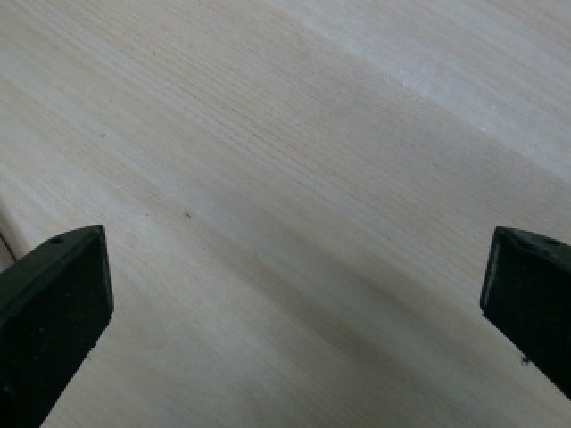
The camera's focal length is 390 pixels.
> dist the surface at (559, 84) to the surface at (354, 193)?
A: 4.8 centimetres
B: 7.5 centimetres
B
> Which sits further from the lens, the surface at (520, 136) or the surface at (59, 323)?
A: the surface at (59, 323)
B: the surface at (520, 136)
B
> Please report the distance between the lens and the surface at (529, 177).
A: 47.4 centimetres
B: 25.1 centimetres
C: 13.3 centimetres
C
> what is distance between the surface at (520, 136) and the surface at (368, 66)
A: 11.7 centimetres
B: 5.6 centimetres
B
